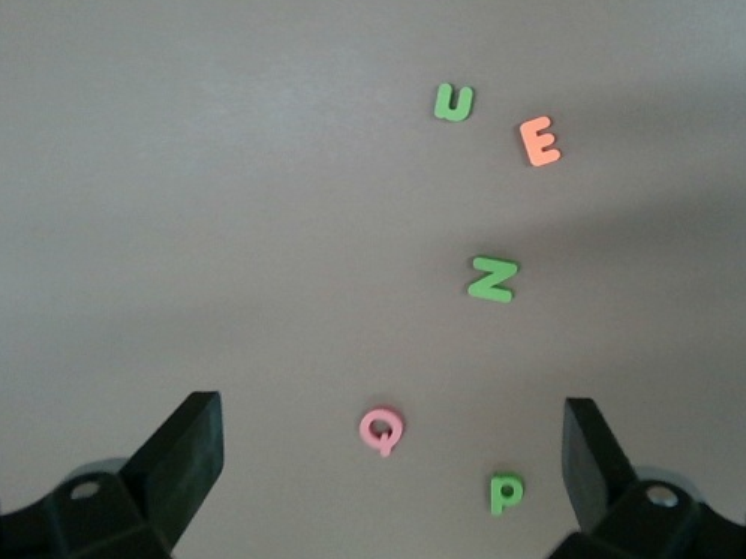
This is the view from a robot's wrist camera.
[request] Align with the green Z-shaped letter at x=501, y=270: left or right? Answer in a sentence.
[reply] For alignment with the green Z-shaped letter at x=501, y=270, the direction of travel is right.
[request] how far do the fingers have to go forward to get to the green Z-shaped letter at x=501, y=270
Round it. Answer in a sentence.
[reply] To be level with the green Z-shaped letter at x=501, y=270, the gripper must still advance 10 in.
